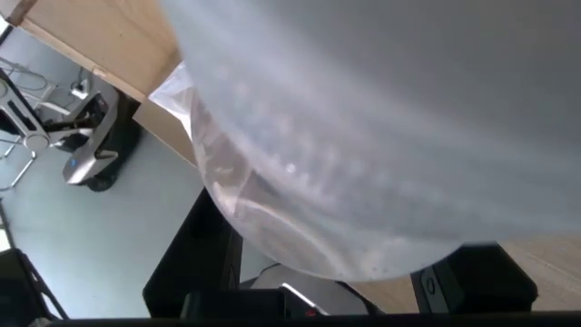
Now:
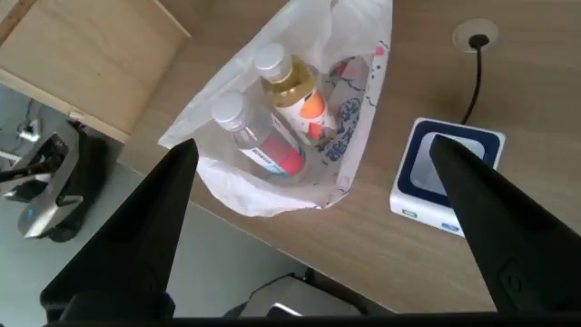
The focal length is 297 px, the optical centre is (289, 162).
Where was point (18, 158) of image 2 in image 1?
[68, 112]
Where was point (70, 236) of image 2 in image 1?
[105, 187]
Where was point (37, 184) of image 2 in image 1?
[81, 137]
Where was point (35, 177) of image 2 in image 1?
[80, 131]
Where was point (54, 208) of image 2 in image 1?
[93, 160]
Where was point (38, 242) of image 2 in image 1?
[78, 189]
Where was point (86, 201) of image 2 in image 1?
[120, 158]
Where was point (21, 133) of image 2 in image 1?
[73, 91]
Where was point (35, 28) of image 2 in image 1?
out of view
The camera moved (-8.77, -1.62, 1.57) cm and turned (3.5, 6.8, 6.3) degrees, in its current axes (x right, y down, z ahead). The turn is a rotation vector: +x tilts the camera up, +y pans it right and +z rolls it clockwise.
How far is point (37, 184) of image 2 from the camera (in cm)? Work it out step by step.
In image 1: (81, 137)
Lens distortion: small
With the camera's turn undone = (81, 137) rotated by (-3.5, -6.8, -6.3) degrees = (23, 181)
Shift in x = 23 − 37 = -14 px
Pixels from centre = 23 − 289 = -266 px
Depth = (focal length × move right − pixels from centre × move ahead) / shift = (297 × (-8.77) − (-266) × 1.57) / (-14) = (-2604.69 − (-417.62)) / (-14) = -2187.07 / (-14) = 156.2 cm
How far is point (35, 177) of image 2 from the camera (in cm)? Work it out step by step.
In image 1: (80, 131)
Lens distortion: small
With the camera's turn undone = (80, 131) rotated by (-3.5, -6.8, -6.3) degrees = (21, 174)
Shift in x = 21 − 35 = -14 px
Pixels from centre = 21 − 289 = -268 px
Depth = (focal length × move right − pixels from centre × move ahead) / shift = (297 × (-8.77) − (-268) × 1.57) / (-14) = (-2604.69 − (-420.76)) / (-14) = -2183.93 / (-14) = 156.0 cm
